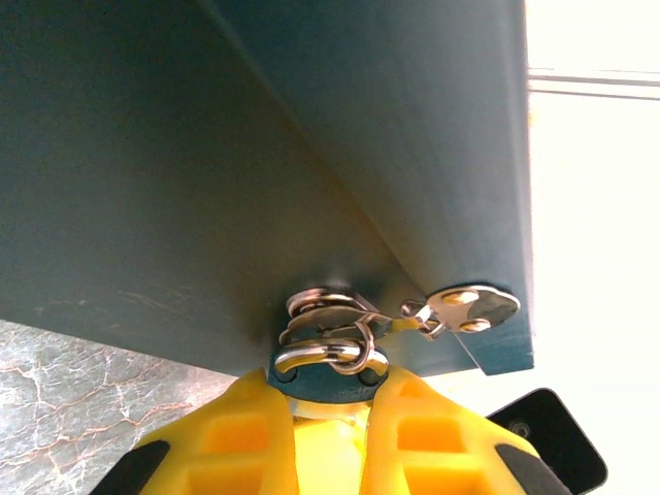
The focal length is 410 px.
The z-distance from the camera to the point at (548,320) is 0.58 meters.
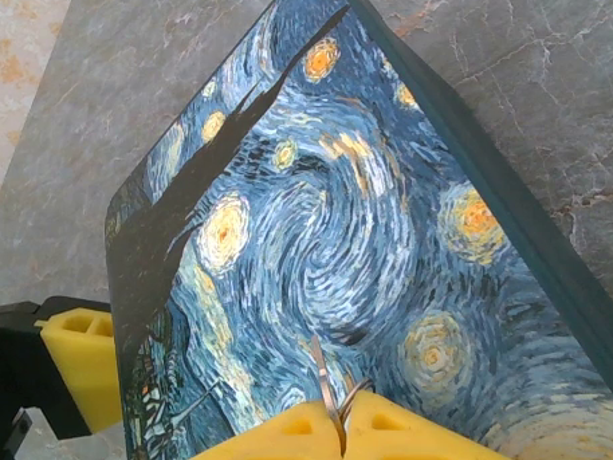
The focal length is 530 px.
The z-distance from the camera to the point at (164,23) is 0.41 meters.
